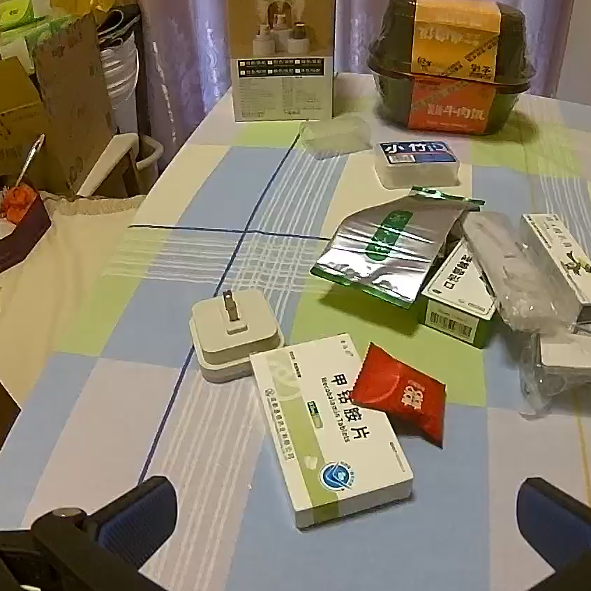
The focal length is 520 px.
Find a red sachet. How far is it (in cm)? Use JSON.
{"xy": [404, 395], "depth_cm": 32.0}
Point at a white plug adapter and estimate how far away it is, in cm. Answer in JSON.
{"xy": [236, 336], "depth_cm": 35.5}
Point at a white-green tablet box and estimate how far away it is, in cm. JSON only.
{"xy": [334, 430], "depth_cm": 30.8}
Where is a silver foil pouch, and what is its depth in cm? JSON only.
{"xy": [393, 245], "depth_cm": 40.0}
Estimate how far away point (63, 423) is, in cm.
33.2
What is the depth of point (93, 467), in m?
0.31
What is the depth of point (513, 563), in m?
0.28
